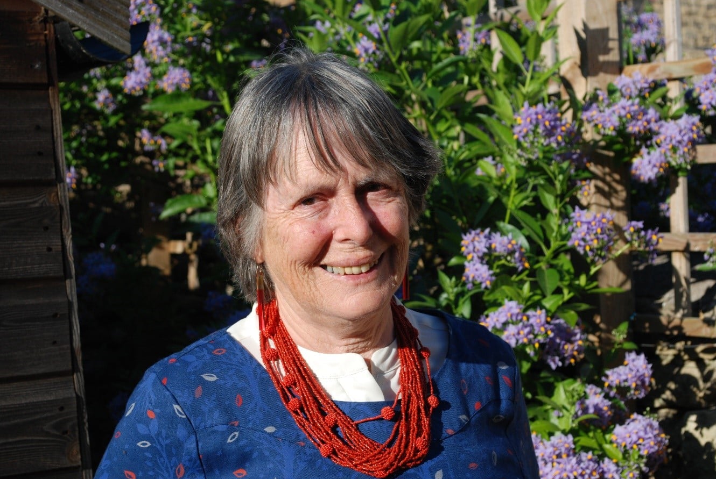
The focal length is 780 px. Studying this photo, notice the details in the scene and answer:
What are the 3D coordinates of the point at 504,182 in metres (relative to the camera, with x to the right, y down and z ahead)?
(0.56, -0.22, 2.97)

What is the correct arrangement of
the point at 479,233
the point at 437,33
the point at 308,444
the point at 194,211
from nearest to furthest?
the point at 308,444
the point at 479,233
the point at 437,33
the point at 194,211

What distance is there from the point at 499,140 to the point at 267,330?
1.68 metres

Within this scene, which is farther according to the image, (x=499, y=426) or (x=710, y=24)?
(x=710, y=24)

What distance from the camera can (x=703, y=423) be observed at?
3.12 m

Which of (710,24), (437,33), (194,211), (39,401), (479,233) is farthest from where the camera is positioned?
(710,24)

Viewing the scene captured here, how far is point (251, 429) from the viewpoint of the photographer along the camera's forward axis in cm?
142

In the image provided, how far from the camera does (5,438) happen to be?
2.25 metres

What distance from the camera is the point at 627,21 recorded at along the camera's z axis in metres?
4.97

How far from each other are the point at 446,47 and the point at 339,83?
2.05 meters

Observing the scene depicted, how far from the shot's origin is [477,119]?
3263 millimetres

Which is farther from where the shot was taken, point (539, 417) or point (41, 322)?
point (539, 417)

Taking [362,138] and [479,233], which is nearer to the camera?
[362,138]

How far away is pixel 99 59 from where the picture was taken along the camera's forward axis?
246 cm

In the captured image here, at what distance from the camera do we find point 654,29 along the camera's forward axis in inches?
159

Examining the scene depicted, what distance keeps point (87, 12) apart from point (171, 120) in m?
1.48

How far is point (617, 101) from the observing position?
9.87 feet

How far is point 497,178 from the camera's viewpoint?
9.72 feet

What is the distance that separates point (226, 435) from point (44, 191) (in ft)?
4.20

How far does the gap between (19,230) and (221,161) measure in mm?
1031

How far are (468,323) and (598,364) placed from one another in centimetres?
141

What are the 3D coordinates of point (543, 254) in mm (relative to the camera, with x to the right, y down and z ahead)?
(735, 60, 3092)

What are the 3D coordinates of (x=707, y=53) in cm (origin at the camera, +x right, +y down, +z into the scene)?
(133, -71, 296)
